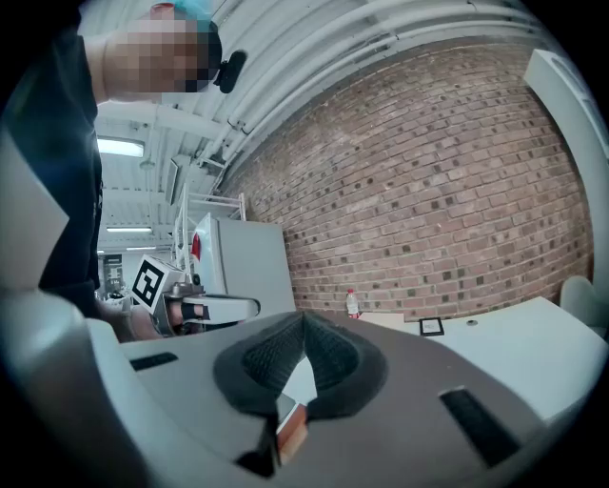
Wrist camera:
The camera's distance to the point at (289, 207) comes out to 117.7 cm.
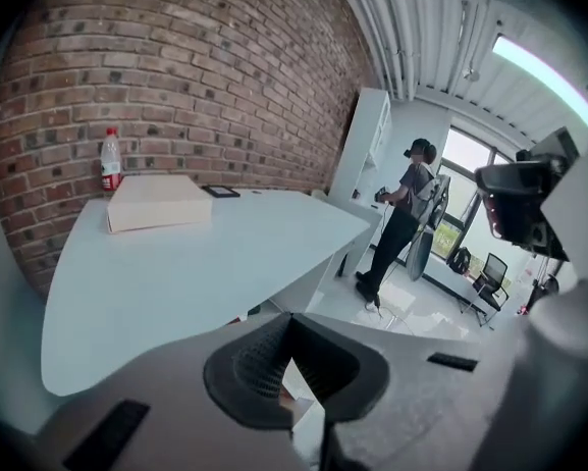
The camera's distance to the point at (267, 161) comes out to 88.1 cm.
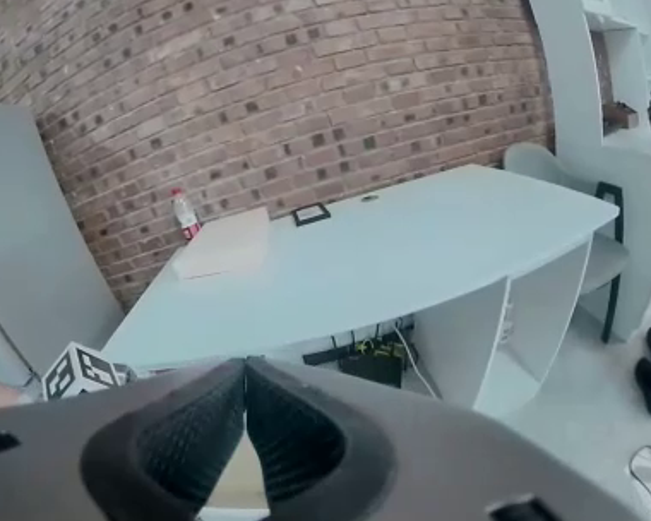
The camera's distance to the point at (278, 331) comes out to 43.2 cm.
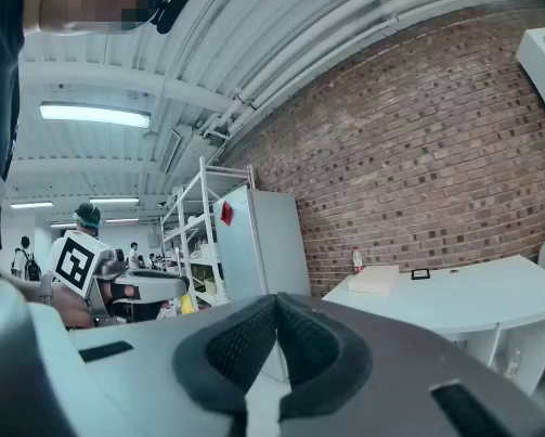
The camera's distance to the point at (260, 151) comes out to 189.4 cm.
